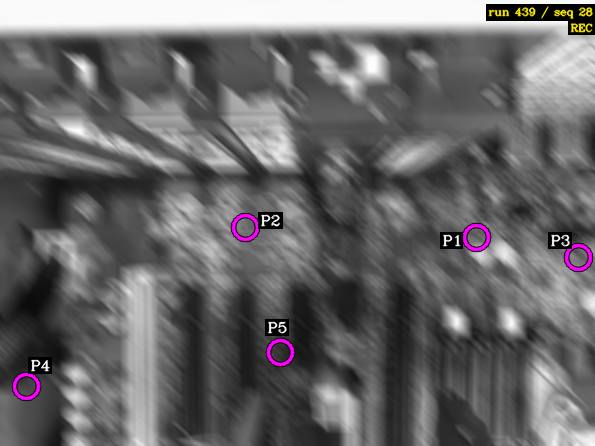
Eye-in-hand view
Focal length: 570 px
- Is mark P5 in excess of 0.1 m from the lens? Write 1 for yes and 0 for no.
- 1
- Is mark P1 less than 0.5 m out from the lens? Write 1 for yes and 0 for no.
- 1
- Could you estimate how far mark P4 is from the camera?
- Around 0.213 m.
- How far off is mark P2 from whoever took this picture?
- Maybe 0.227 m.
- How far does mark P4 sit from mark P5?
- Roughly 0.097 m.
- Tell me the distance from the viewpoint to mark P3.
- 0.223 m from the camera.
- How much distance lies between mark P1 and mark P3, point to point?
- ~0.042 m
